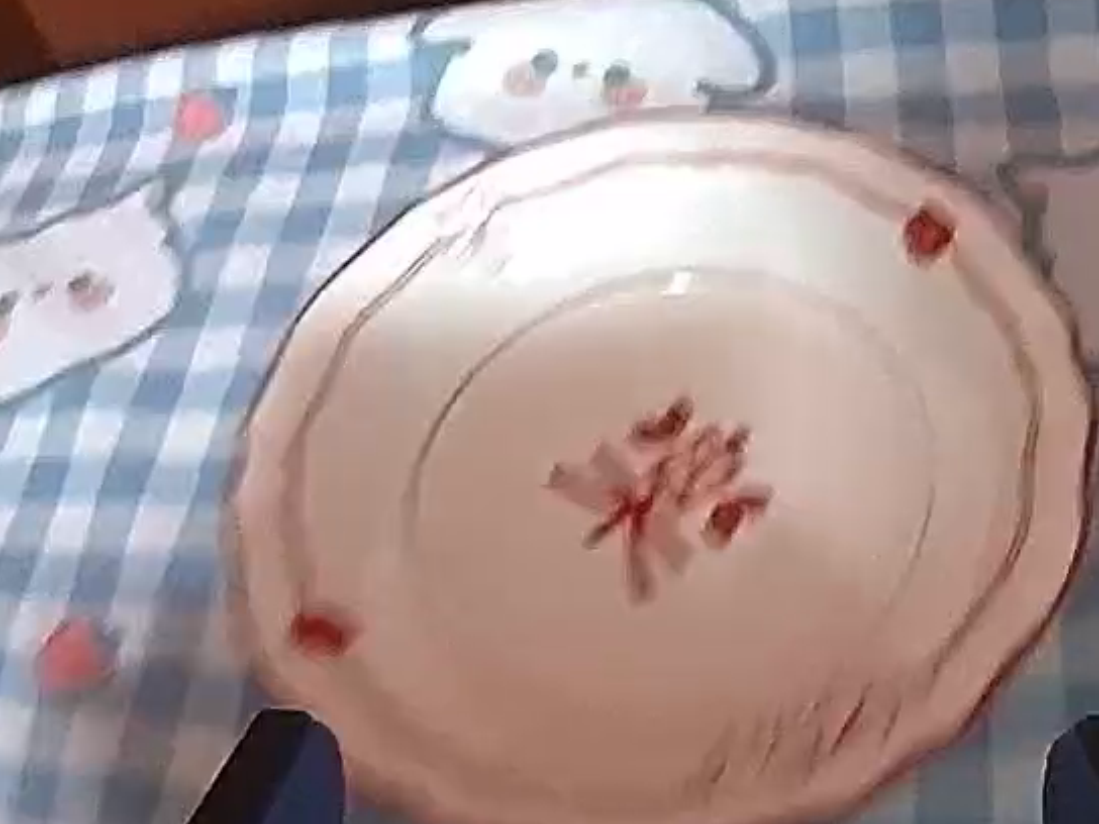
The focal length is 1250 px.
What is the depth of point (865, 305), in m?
0.273
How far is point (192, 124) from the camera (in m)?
0.382
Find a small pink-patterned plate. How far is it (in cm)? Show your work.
Pixel: (659, 493)
Endpoints: (244, 609), (1078, 365)
Size in the image = sqrt((1078 - 244)^2 + (609 - 365)^2) = 869 px
True size: about 17.2 cm
Depth = focal length * true size / size in the image = 1250 * 17.2 / 869 = 24.7 cm
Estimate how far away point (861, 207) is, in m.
0.275
